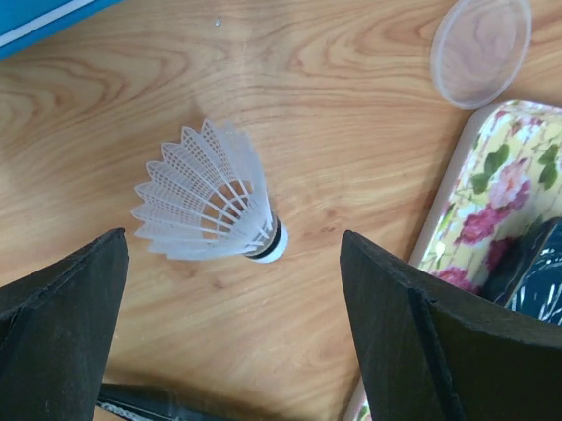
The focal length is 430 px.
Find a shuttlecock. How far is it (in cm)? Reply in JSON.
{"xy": [207, 218], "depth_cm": 20.9}
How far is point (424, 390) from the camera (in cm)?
8.3
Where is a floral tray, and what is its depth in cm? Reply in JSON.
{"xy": [531, 145], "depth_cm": 28.8}
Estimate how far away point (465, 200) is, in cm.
28.6
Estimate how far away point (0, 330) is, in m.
0.069
